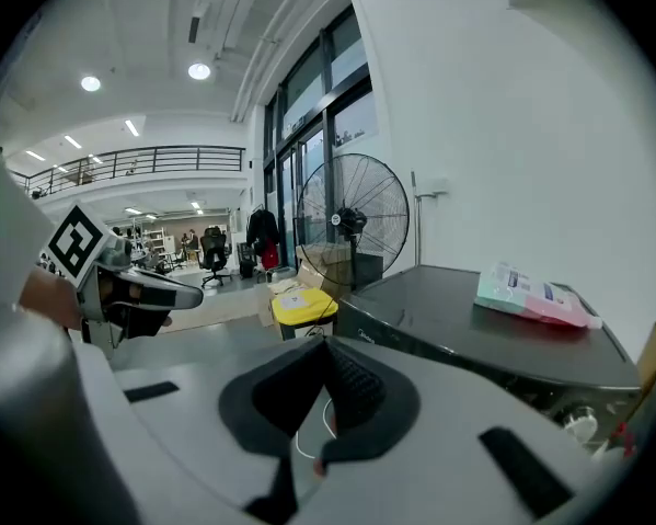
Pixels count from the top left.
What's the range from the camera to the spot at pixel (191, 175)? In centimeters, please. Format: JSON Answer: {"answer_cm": 337.7}
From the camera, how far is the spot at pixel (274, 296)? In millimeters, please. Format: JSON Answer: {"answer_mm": 1388}
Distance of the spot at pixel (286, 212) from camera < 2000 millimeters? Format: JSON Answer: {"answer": false}
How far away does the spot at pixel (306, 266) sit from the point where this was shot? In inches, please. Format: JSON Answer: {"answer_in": 67.3}
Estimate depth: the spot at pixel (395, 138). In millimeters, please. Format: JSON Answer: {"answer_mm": 879}
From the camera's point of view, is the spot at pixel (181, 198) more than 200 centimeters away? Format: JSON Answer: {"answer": true}
